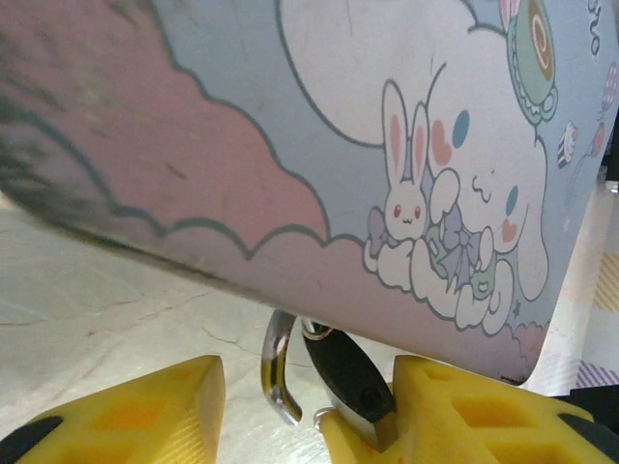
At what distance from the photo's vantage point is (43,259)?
9.6cm

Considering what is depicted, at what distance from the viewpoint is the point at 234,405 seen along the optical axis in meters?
0.14

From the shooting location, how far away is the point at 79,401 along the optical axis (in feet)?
0.22

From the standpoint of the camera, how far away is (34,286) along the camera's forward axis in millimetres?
96

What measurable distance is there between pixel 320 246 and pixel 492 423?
0.05 meters

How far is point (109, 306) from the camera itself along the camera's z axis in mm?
108

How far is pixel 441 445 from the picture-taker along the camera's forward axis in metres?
0.06

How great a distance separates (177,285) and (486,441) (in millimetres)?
95

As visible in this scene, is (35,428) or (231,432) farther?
(231,432)

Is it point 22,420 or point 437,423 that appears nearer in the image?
point 437,423

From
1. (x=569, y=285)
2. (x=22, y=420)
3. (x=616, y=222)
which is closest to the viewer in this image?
(x=22, y=420)

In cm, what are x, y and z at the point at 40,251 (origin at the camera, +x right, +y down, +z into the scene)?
(-6.7, 0.5, 9.5)

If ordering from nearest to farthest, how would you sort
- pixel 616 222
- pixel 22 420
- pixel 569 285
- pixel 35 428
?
pixel 35 428
pixel 22 420
pixel 569 285
pixel 616 222

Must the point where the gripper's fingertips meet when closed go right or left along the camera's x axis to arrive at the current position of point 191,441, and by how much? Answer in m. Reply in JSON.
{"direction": "left", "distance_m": 0.021}

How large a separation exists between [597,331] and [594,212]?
0.23 meters

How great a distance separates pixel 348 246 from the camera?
0.06m

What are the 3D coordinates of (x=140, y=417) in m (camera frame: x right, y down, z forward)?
(-0.031, 0.035, 0.071)

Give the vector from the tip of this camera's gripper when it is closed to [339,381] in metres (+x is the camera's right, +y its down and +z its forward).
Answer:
(0.009, 0.004, 0.008)

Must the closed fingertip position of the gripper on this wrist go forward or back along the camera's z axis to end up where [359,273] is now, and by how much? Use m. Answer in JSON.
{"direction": "back", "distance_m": 0.026}

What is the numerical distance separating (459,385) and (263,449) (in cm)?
11.4

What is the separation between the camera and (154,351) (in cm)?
11.9

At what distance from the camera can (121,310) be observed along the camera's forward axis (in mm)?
111

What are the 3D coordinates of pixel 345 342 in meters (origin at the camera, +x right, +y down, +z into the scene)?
(0.012, 0.030, 0.105)

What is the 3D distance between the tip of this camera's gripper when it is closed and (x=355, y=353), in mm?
18

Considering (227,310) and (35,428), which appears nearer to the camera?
(35,428)
